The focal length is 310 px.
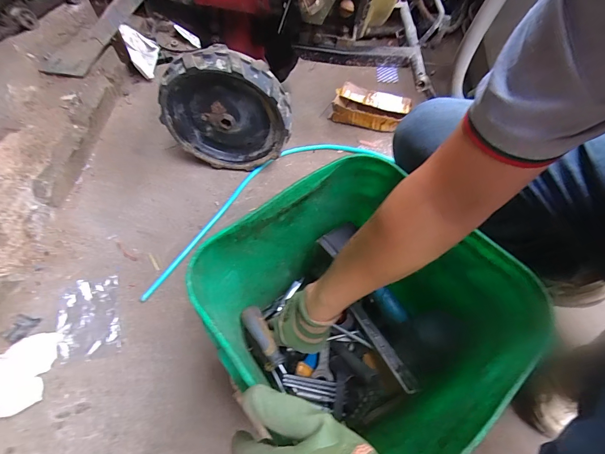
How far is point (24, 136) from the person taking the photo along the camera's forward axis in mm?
827

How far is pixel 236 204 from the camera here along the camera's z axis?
2.592 ft

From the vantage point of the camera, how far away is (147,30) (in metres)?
1.164

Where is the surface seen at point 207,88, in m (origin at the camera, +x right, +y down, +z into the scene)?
(-0.203, -0.297, 0.669)

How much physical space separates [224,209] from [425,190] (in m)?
0.569

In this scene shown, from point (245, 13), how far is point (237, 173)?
1.190 ft

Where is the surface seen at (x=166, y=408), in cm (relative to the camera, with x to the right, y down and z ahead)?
(-24.6, 32.9, 56.4)

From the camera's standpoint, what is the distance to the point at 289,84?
101.6cm

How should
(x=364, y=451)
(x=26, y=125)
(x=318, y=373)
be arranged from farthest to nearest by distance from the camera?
(x=26, y=125)
(x=318, y=373)
(x=364, y=451)

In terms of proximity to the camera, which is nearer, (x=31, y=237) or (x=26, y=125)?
(x=31, y=237)

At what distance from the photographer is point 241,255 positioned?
414mm

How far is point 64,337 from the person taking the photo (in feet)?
2.008

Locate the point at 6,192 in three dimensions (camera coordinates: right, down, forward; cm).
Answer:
(-70.3, -8.1, 73.7)

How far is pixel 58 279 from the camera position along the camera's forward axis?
26.86 inches

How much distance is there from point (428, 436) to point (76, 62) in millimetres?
1310

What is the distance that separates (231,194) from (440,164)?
61.9 cm

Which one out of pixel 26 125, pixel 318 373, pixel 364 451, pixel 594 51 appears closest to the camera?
pixel 594 51

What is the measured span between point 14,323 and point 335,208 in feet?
2.236

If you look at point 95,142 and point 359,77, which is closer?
point 95,142

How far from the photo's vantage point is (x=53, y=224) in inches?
29.44

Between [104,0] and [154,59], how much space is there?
405 mm

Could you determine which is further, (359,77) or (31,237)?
(359,77)

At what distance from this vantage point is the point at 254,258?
44.4cm
